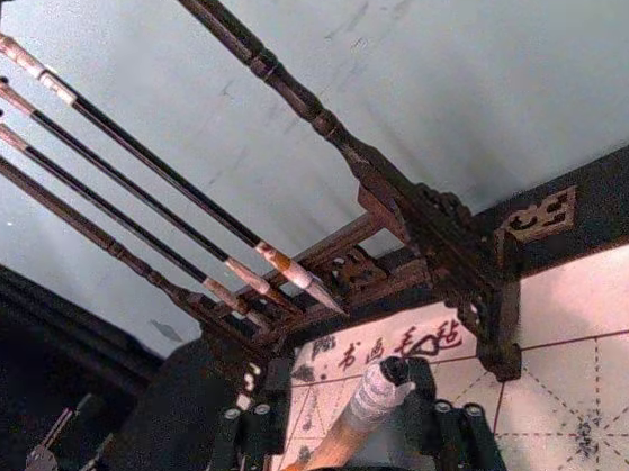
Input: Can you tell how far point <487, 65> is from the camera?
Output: 28.0 cm
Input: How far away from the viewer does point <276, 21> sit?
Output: 31.1 cm
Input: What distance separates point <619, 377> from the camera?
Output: 19.1 cm
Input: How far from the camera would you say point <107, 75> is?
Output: 40.9 cm
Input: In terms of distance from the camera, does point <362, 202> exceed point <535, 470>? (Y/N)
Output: Y
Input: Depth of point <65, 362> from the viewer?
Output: 90.5 cm
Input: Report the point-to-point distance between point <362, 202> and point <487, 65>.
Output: 13.0 cm
